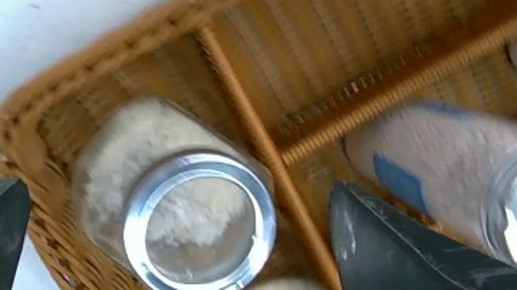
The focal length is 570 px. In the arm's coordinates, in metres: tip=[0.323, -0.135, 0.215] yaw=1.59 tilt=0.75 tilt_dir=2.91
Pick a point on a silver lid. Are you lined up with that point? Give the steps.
Silver lid: pixel (193, 165)
Going straight down, the gripper lands at: (128, 120)
Error right in the picture ≈ 0.023 m
Error up in the picture ≈ -0.013 m
Picture right, in the arm's axes = (cos(yaw), sin(yaw)) = (cos(1.59), sin(1.59)) = (-0.019, 1.000)
Picture up, in the arm's axes = (-sin(yaw), cos(yaw)) = (-1.000, -0.019)
Move = error right × picture right + error up × picture up = 0.023 × (-0.019, 1.000) + (-0.013) × (-1.000, -0.019) = (0.013, 0.023) m
Target = tip + move = (0.323, -0.135) + (0.013, 0.023) = (0.336, -0.112) m
Distance to move = √(0.013² + 0.023²) = 0.026 m
Lined up (within 0.02 m)? 0.026 ≥ 0.02, so no
